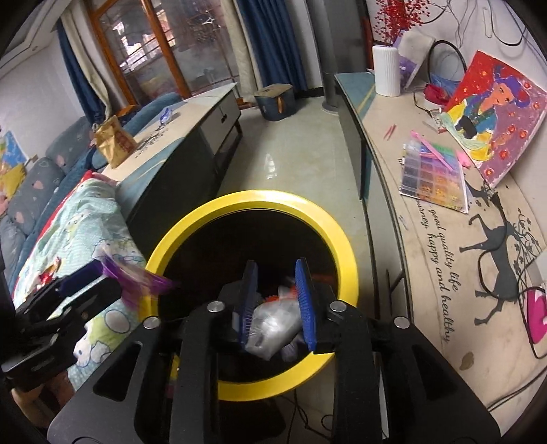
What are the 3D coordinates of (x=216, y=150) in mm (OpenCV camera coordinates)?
(-323, -387, 1135)

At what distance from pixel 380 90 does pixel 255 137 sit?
3.330ft

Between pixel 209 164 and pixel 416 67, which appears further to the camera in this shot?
pixel 209 164

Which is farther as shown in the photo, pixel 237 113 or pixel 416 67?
pixel 237 113

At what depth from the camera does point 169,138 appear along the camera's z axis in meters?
0.845

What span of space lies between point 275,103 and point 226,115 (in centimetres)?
43.5

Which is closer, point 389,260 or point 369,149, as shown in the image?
point 389,260

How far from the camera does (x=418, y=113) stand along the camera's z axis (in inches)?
18.93

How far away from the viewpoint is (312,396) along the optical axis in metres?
0.453

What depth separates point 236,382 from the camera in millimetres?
153

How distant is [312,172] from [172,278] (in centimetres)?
92.7

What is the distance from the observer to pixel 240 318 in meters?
0.069

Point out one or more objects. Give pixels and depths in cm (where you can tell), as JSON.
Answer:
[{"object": "painting", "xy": [492, 113]}, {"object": "white plastic bag", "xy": [273, 324]}, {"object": "purple wrapper", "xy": [136, 277]}, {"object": "counter", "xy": [444, 246], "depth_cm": 24.3}]

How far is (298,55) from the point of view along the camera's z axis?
137.5 cm

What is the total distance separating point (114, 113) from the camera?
184.1cm

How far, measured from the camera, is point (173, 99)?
1743 mm

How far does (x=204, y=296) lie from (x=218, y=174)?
0.938 meters

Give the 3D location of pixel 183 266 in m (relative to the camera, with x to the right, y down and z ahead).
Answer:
(-0.136, 0.075, 0.295)
